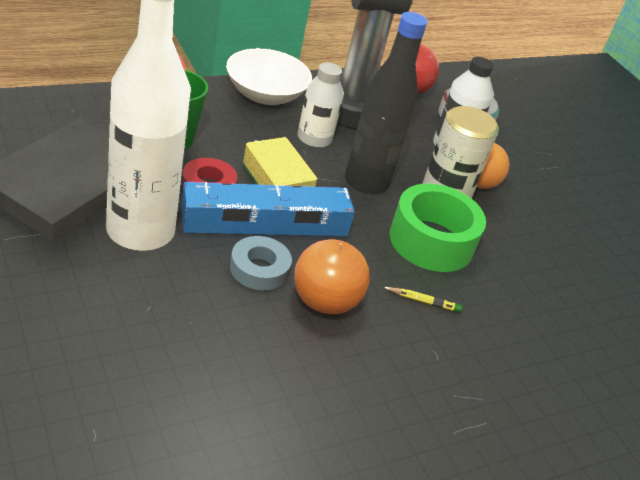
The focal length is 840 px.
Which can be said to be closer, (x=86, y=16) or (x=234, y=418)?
(x=234, y=418)

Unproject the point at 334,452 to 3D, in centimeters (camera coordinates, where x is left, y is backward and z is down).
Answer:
(-1.3, -77.1, 19.5)

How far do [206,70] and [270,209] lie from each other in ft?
4.634

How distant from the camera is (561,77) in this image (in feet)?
4.650

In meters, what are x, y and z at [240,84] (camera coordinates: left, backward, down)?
(0.107, -1.137, -0.210)

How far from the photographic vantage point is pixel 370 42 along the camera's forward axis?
43.45 inches

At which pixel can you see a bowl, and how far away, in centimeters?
(268, 75), 122.3 centimeters

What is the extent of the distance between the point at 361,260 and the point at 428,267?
0.139 m

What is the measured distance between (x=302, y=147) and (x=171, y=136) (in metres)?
0.316

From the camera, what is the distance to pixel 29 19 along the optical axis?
7.874 feet

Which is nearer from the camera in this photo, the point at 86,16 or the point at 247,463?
the point at 247,463

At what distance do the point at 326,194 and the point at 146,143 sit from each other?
247 millimetres

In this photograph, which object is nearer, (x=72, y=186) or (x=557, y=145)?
(x=72, y=186)

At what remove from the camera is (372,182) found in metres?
1.060

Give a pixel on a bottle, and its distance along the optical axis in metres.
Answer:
(321, 107), 1.086 metres

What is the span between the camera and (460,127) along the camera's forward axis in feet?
3.284

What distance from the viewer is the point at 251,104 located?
3.847 feet

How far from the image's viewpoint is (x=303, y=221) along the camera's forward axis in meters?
0.972

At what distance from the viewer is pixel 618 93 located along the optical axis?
4.641ft
